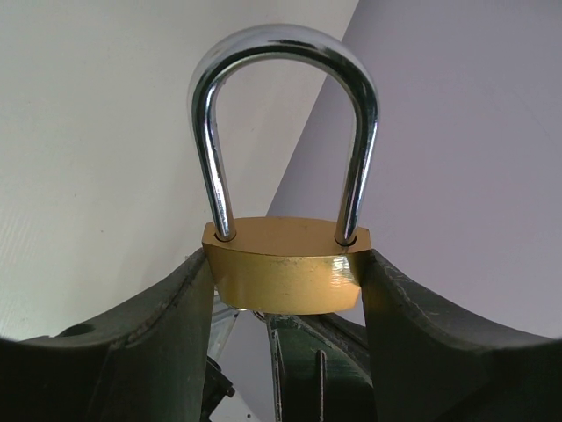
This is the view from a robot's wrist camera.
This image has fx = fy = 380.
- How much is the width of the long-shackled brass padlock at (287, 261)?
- approximately 0.049 m
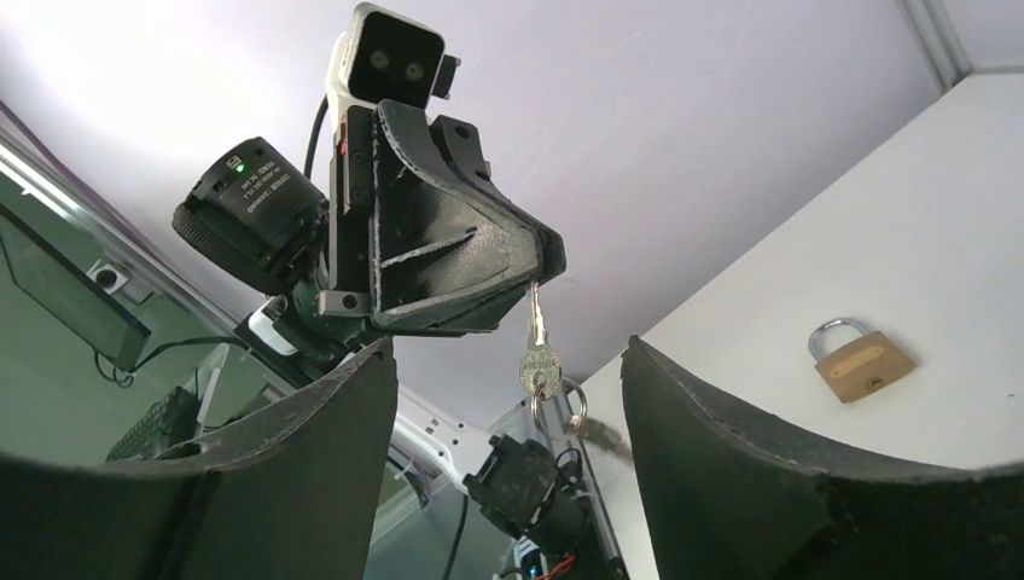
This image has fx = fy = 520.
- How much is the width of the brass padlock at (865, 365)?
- approximately 0.067 m
